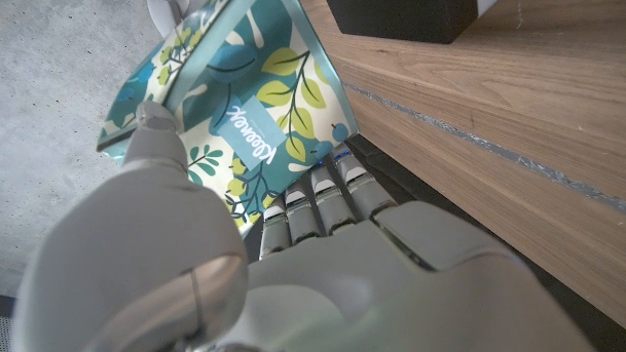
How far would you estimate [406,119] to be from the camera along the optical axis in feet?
1.61

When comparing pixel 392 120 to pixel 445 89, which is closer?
pixel 445 89

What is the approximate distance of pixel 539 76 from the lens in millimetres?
219

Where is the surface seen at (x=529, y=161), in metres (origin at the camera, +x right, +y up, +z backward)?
(0.261, 0.015, -0.292)

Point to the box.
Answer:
(248,115)

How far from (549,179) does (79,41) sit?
115.0cm

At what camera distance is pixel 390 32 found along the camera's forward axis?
0.21 meters

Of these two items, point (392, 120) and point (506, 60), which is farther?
point (392, 120)

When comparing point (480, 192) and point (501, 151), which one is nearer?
point (501, 151)

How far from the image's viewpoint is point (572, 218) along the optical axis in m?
0.30

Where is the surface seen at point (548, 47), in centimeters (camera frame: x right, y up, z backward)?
(19.0, 9.5, -19.9)

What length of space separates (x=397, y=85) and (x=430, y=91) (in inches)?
3.25

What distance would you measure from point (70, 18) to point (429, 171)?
1090 millimetres

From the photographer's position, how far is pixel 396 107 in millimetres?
496

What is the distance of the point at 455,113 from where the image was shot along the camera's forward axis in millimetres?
348

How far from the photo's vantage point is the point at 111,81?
767mm

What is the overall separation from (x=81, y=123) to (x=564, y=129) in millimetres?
1208

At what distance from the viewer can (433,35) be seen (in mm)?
171
